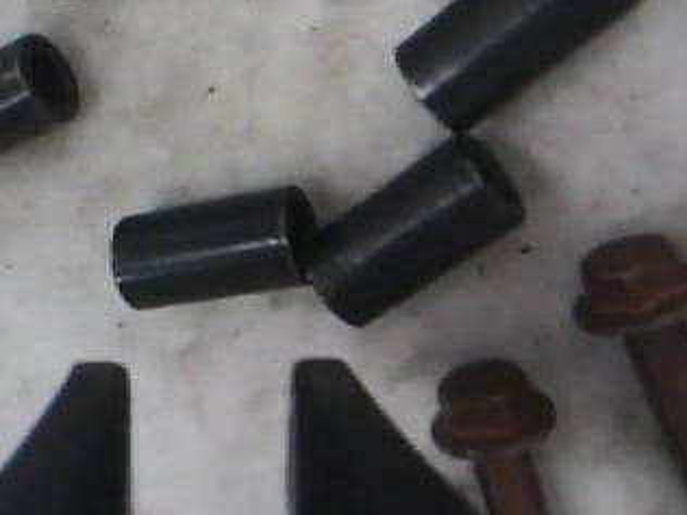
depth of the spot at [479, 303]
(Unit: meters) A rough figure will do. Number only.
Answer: 0.19
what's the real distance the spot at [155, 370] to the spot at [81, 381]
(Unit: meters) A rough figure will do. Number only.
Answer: 0.10
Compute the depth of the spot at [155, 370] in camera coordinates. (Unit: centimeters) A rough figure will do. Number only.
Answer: 21
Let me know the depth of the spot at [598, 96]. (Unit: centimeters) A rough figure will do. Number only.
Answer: 18
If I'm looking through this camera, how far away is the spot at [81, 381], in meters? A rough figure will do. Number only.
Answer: 0.11
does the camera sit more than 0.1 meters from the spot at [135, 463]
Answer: Yes.
